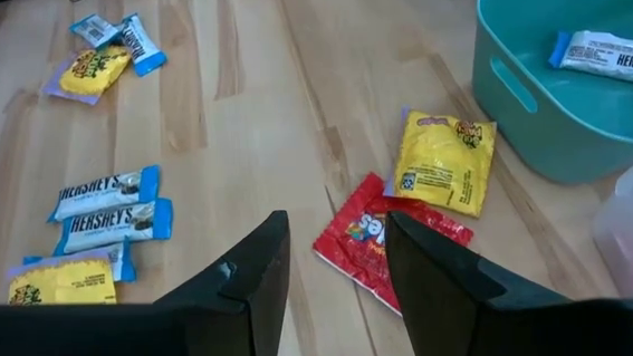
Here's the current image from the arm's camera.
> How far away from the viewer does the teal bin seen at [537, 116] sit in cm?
21.5 cm.
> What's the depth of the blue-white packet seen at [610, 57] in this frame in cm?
27.4 cm.
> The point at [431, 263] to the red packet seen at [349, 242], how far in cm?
17.7 cm.
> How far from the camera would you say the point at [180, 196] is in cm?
29.3 cm.
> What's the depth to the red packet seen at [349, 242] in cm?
25.3 cm.
